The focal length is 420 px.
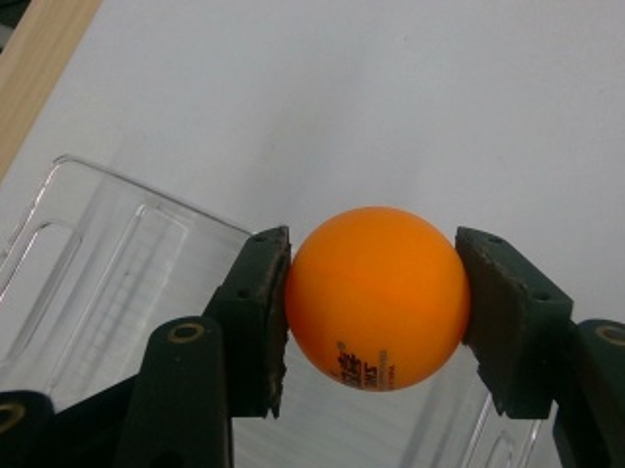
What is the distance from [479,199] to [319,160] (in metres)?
0.104

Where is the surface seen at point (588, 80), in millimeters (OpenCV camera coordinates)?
(169, -94, 248)

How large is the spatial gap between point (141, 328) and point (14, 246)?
0.128 meters

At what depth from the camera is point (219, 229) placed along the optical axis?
28.5 cm

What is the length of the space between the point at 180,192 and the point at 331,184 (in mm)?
107

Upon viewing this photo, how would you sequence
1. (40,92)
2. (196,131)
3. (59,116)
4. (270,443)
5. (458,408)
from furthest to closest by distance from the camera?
1. (40,92)
2. (59,116)
3. (196,131)
4. (270,443)
5. (458,408)

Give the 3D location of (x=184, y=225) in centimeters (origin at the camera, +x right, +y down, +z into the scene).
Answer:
(-8.6, -0.6, 29.3)

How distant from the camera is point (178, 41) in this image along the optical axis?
0.330m

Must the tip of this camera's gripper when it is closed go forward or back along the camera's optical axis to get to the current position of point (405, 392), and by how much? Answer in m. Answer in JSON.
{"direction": "forward", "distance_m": 0.124}

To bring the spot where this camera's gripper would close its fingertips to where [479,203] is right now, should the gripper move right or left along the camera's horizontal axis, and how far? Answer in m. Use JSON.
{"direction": "right", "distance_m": 0.084}

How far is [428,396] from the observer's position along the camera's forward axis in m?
0.232

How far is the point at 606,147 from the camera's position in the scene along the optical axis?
0.238 m

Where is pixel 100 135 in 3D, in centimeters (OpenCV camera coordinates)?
(-16.1, -7.5, 32.9)

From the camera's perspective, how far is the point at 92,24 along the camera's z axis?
1.165ft

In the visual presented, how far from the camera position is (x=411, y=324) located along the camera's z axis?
0.071m

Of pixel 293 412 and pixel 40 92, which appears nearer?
pixel 293 412

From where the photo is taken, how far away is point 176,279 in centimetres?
28.5

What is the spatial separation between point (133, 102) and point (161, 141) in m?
0.044

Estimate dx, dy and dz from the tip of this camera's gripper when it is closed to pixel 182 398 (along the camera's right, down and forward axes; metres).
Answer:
(-0.033, 0.015, -0.056)

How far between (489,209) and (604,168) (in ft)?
0.228

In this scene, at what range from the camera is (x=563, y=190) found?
0.239 m

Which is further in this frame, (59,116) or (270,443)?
(59,116)

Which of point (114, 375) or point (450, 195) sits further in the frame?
point (114, 375)

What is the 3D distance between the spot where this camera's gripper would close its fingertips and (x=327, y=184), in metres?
0.168

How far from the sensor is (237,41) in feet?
1.042

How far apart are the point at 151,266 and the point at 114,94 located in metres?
0.144

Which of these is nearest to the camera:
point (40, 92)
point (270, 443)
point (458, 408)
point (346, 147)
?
point (458, 408)
